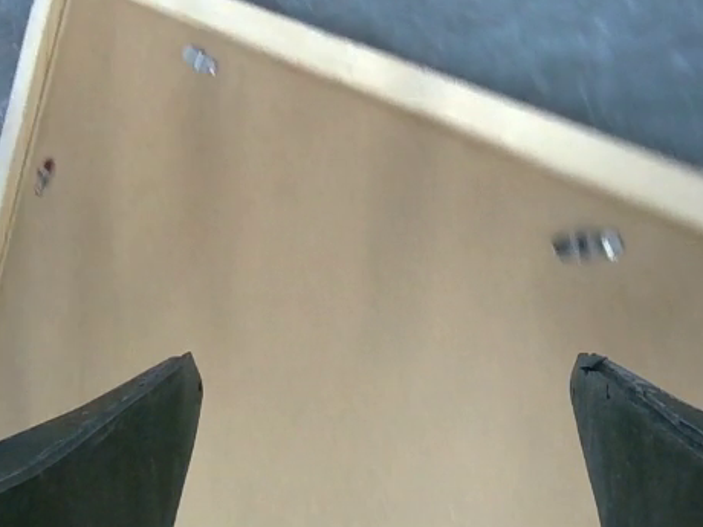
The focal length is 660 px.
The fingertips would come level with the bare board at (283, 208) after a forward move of 13.6 cm.
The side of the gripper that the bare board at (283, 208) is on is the left.
